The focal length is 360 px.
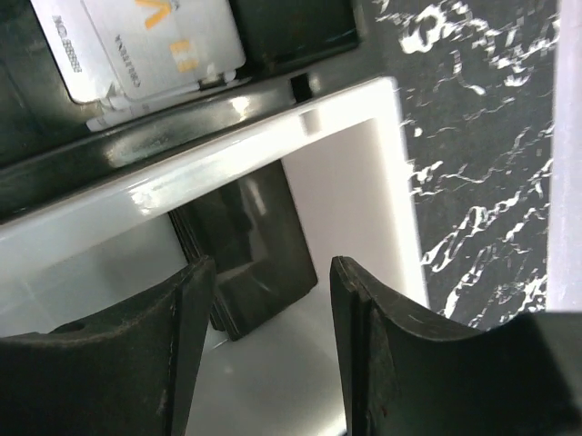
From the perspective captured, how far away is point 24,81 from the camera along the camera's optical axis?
0.401ft

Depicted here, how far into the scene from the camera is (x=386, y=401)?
76 mm

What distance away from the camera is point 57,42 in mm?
121

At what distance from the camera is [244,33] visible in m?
0.152

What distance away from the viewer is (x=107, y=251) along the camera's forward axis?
5.86 inches

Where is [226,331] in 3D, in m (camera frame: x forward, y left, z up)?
(0.185, 0.034, -0.057)

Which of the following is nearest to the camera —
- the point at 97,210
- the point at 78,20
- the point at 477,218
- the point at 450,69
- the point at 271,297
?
the point at 97,210

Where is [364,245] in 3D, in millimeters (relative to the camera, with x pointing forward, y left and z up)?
(148, -30, -10)

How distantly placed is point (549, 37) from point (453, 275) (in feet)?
0.733

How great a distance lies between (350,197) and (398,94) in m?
0.119

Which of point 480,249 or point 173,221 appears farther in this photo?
point 480,249

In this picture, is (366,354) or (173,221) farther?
(173,221)

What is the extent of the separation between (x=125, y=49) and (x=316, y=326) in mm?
147

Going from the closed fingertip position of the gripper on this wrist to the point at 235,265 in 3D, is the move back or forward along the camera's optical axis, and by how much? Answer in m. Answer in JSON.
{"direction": "forward", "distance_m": 0.030}

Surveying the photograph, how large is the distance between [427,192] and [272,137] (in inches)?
7.71

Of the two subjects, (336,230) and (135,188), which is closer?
(135,188)

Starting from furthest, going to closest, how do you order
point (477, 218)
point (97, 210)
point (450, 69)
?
point (477, 218) > point (450, 69) > point (97, 210)

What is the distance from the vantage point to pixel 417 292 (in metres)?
0.143

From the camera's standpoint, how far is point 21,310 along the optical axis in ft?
0.450

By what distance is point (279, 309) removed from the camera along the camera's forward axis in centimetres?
19.6

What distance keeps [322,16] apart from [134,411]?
0.401 feet

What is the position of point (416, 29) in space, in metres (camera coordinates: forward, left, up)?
(0.222, -0.078, 0.120)

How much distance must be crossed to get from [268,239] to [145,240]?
6.0cm

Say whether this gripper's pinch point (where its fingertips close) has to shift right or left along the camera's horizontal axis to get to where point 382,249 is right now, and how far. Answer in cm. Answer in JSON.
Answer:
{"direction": "right", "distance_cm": 4.3}

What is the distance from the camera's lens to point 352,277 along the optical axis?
0.114 meters

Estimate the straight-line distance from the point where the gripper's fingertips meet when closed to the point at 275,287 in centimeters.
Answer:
4.8

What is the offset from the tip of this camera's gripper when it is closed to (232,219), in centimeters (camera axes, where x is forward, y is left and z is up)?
(2.4, 2.1, 1.8)
